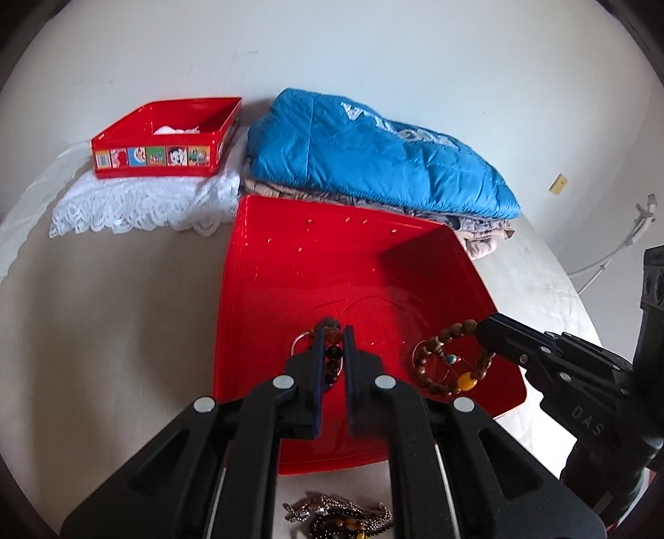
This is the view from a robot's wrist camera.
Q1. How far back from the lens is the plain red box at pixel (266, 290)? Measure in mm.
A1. 249

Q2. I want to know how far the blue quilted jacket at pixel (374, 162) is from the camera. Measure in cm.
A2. 30.8

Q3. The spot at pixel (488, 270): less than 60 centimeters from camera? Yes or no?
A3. yes

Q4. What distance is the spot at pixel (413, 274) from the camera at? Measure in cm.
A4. 32.0

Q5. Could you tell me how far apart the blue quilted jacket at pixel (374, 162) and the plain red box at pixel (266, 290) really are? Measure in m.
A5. 0.210

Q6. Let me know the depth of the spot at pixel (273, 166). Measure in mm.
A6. 279

